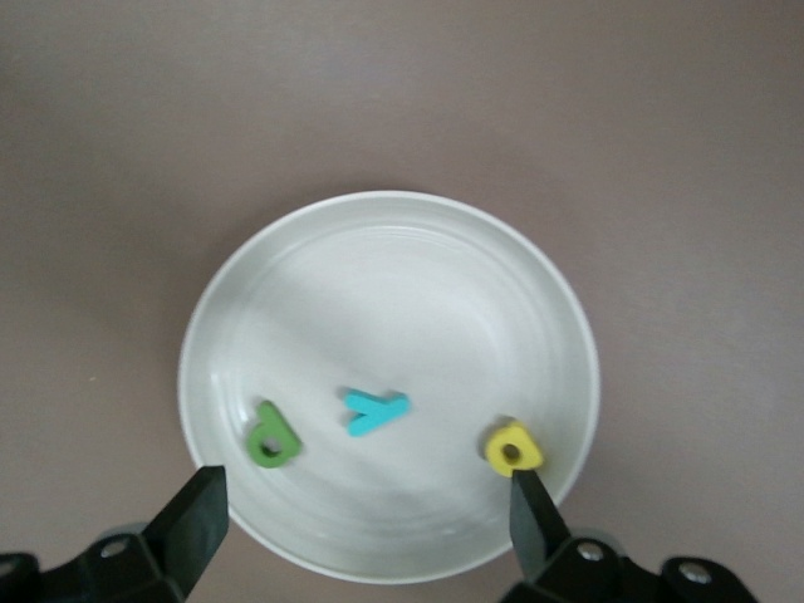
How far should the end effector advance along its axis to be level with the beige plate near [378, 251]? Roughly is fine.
Around 0.08 metres.
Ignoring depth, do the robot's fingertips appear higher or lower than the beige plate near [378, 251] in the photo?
Lower.
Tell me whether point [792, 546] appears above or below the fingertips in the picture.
Below.
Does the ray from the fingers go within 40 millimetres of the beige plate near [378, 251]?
Nope.
